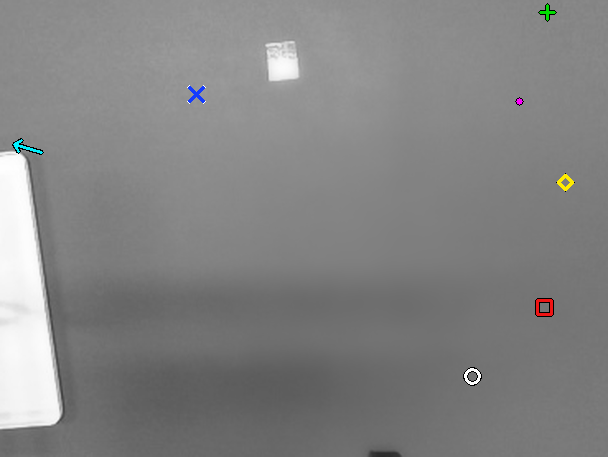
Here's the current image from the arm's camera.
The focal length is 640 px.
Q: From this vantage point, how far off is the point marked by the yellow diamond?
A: 54.4cm
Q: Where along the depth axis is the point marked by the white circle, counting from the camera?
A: 55.7cm
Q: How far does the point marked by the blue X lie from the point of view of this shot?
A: 51.5cm
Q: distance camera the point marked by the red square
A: 55.5cm
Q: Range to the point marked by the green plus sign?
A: 52.8cm
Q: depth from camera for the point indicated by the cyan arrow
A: 50.8cm
